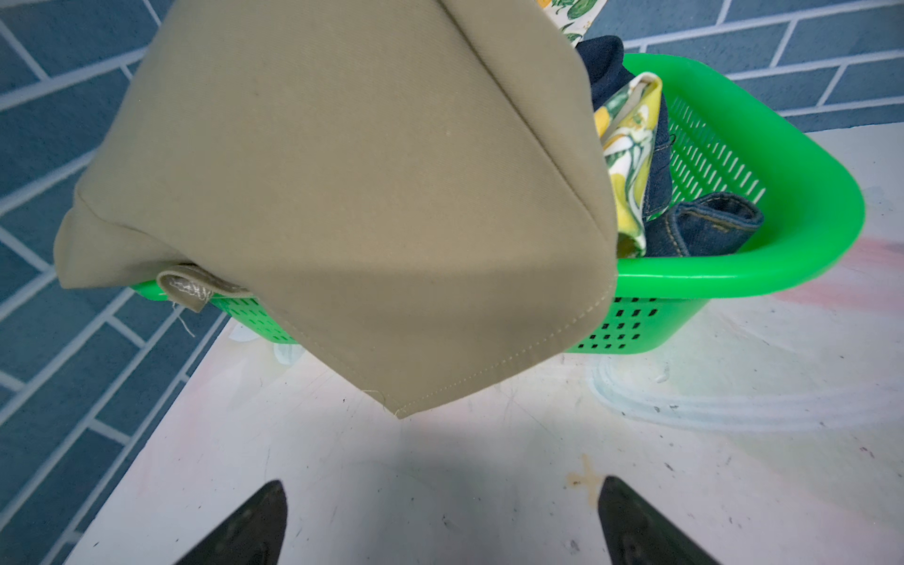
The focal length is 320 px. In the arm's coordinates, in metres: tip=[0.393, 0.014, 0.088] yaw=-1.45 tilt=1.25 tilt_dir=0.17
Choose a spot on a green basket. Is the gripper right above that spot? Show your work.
Green basket: at (807, 234)
Where the gripper would land: (468, 533)
Gap right in the image ≈ 0.138 m
Gap up in the image ≈ 0.066 m
Image right, in the arm's axes = (cos(yaw), sin(yaw)) = (cos(-1.45), sin(-1.45)) = (0.121, -0.993)
Image up, in the arm's axes = (-sin(yaw), cos(yaw)) = (0.993, 0.121)
Move = gap right * image right + gap up * image up = 0.138 * (0.121, -0.993) + 0.066 * (0.993, 0.121) = (0.082, -0.129) m
Target = tip + move = (0.393, 0.014) + (0.082, -0.129) = (0.475, -0.115) m
Length of the move = sqrt(0.082^2 + (-0.129)^2) = 0.153 m
Lined up (within 0.02 m)? 0.153 >= 0.02, so no
